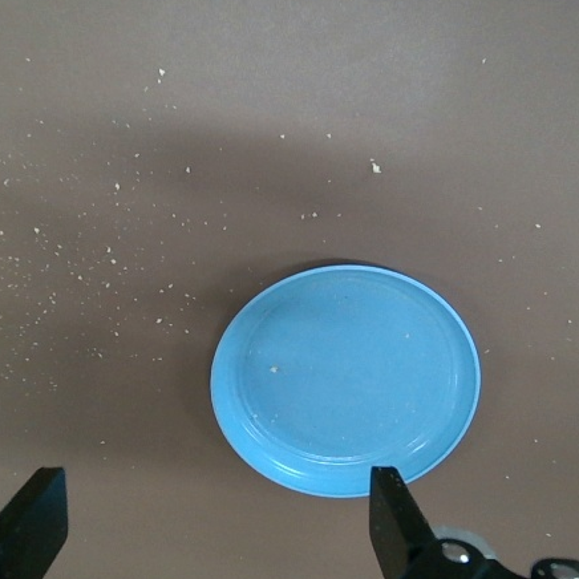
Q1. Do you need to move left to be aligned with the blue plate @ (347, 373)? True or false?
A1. false

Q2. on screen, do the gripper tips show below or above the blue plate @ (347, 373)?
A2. below

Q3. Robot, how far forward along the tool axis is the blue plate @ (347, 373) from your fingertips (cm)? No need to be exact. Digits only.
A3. 23

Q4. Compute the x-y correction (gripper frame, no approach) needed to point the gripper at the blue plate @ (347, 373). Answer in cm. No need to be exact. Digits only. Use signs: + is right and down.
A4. 8, 3

